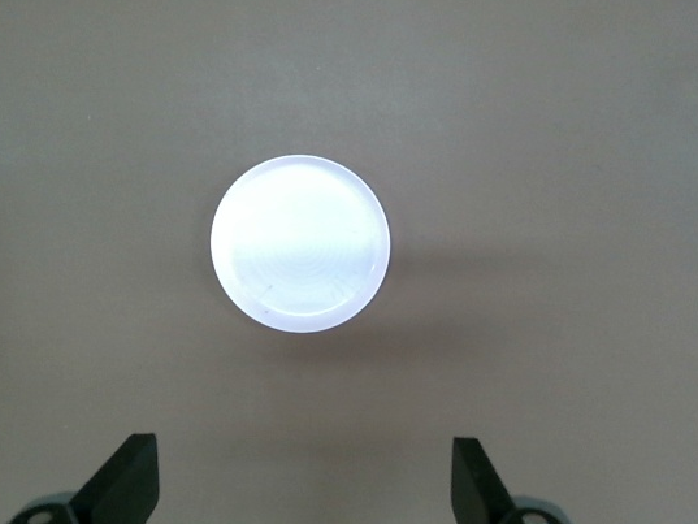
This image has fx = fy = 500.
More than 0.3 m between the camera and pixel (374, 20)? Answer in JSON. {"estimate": true}
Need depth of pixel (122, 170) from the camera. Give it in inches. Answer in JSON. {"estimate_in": 20.4}
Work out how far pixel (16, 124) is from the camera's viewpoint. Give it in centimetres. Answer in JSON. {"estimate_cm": 50.9}
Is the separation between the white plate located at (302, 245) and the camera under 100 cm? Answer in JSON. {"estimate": true}
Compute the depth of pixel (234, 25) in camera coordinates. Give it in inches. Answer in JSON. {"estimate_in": 19.5}
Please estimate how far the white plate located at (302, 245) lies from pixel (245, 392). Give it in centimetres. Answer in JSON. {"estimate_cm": 17.9}
